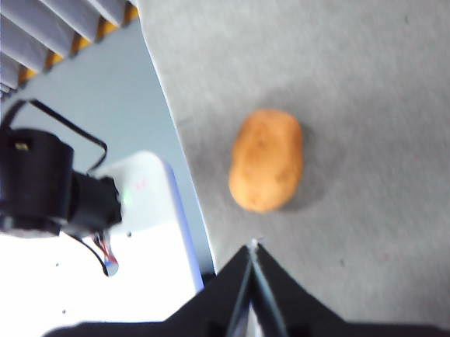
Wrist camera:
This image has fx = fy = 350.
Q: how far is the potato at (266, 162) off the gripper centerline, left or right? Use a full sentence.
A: The side offset from the fingertips to the potato at (266, 162) works out to 0.4 in right.
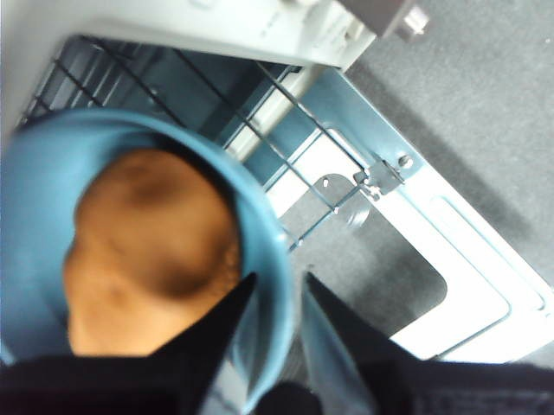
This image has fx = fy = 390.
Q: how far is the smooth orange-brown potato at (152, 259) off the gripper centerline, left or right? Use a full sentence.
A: The side offset from the fingertips to the smooth orange-brown potato at (152, 259) works out to 1.7 in left.
